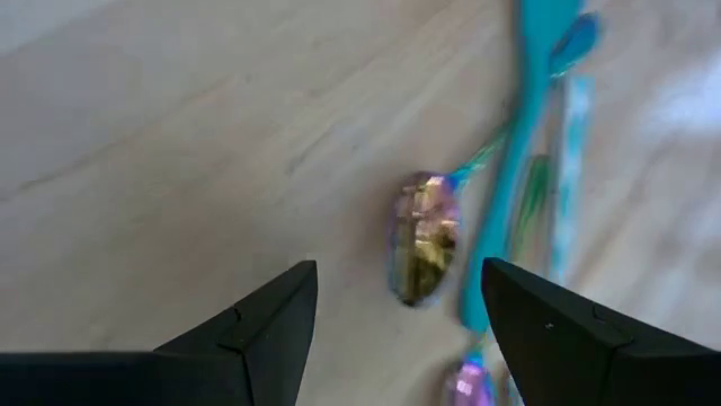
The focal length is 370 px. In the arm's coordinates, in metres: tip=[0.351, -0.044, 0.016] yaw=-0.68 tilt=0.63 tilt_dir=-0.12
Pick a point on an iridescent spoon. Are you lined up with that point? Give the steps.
Iridescent spoon: at (420, 236)
Spot straight below the gripper: (384, 266)
Gap right in the image ≈ 0.009 m
Gap up in the image ≈ 0.010 m
Image right, in the arm's axes = (cos(yaw), sin(yaw)) = (cos(-0.68), sin(-0.68)) = (0.778, -0.629)
Image up, in the arm's axes = (-sin(yaw), cos(yaw)) = (0.629, 0.778)
Move = gap right × image right + gap up × image up = 0.009 × (0.778, -0.629) + 0.010 × (0.629, 0.778) = (0.013, 0.002) m
Target = tip + move = (0.351, -0.044) + (0.013, 0.002) = (0.364, -0.042) m
Distance to move = √(0.013² + 0.002²) = 0.013 m
Lined up (within 0.02 m)? 0.013 < 0.02, so yes
